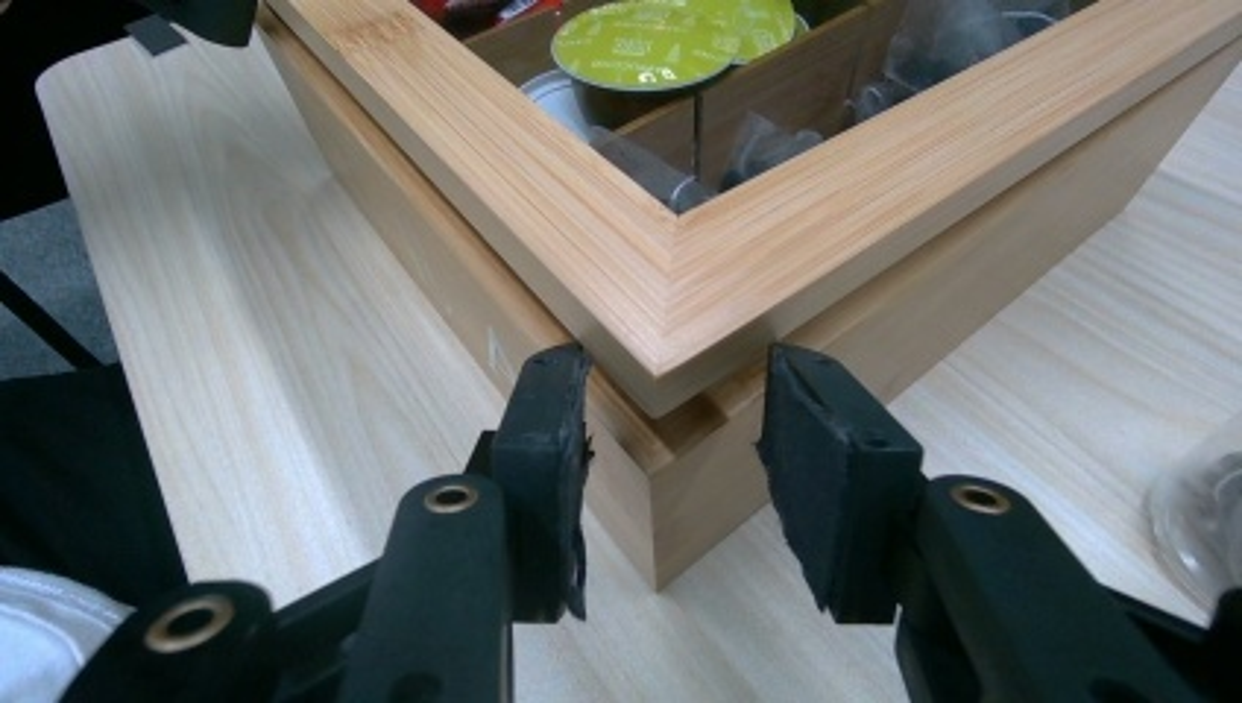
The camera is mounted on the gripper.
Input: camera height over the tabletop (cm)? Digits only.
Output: 17.6
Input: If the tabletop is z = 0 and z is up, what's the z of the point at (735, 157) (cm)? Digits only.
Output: 5.0
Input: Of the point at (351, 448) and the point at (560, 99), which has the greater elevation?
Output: point at (560, 99)
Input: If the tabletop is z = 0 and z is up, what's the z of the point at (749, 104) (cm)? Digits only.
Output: 6.5
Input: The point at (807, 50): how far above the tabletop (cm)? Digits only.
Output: 7.2
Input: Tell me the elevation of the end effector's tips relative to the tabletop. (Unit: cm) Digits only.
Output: 8.0
